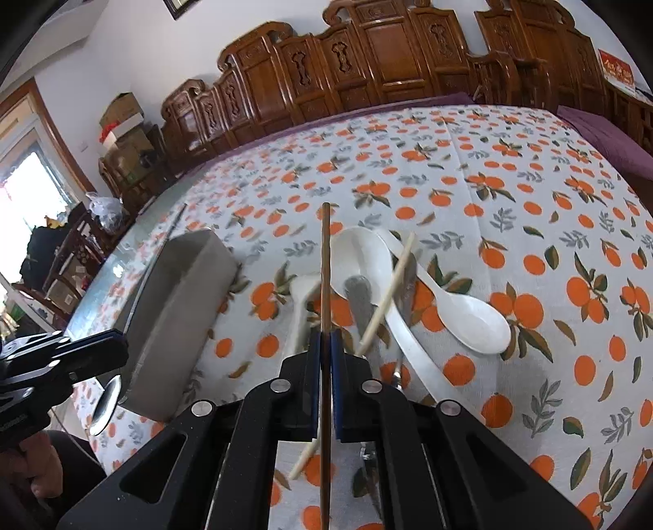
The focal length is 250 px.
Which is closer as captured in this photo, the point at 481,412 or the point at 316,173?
the point at 481,412

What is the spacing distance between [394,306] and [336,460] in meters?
0.11

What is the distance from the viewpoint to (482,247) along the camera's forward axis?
17.9cm

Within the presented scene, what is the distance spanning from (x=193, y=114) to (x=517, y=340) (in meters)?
1.97

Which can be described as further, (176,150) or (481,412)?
(176,150)

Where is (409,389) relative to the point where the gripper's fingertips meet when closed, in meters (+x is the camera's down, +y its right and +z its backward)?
(0.033, 0.050, -0.006)

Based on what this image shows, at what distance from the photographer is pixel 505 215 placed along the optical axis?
189mm

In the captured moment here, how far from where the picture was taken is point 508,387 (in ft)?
0.36

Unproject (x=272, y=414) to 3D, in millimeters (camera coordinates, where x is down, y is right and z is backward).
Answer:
(43, -16, -68)

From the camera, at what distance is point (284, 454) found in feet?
0.43

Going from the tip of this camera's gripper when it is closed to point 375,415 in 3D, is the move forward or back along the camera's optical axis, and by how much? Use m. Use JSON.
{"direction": "back", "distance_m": 0.058}

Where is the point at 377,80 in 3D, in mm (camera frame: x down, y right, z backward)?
(-903, 244, -893)

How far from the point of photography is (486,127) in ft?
1.03

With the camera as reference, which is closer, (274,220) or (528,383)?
(528,383)

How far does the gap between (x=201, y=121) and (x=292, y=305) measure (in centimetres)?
176.4

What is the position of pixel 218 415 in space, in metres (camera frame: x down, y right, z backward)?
(0.046, -0.035, -0.067)

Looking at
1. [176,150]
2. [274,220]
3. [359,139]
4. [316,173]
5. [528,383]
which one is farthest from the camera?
[176,150]

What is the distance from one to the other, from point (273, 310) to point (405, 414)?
16.8cm

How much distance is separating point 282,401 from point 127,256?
71.2cm

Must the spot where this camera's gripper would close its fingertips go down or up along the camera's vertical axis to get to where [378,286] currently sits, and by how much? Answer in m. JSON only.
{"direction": "up", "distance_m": 0.028}

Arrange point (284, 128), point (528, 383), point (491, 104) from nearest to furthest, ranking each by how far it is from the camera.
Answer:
point (528, 383), point (491, 104), point (284, 128)

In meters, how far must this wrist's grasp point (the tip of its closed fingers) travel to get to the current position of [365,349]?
0.04

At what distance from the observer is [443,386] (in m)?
0.12

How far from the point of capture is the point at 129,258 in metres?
0.52

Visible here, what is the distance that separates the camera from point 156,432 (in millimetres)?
166

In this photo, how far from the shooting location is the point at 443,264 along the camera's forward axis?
0.604 ft
